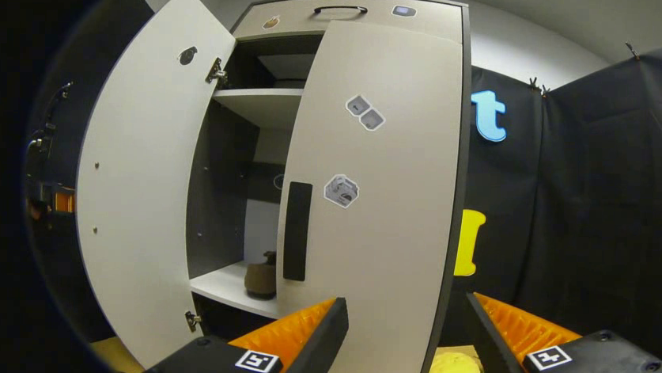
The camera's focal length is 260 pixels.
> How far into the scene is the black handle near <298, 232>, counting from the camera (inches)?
14.2 in
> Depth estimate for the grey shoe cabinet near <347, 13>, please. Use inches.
17.2 in
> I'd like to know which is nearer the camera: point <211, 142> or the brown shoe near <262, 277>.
the brown shoe near <262, 277>
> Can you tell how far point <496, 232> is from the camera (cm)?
94.8 cm
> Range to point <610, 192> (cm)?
46.2 cm
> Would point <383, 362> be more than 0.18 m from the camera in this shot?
yep
